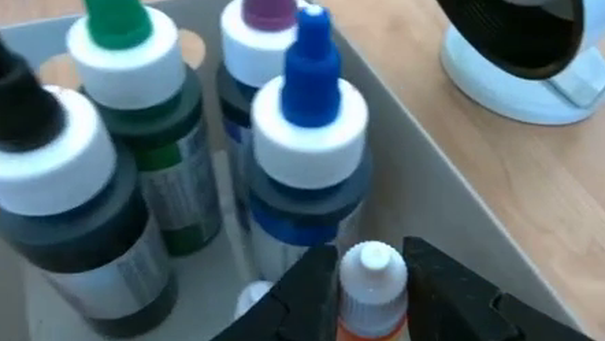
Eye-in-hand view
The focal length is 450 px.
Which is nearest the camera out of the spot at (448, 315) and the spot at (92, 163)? the spot at (448, 315)
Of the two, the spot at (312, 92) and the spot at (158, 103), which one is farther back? the spot at (158, 103)
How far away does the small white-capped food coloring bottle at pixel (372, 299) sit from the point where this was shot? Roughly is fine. about 9 cm
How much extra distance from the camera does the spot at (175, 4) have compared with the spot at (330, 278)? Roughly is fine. about 8 cm
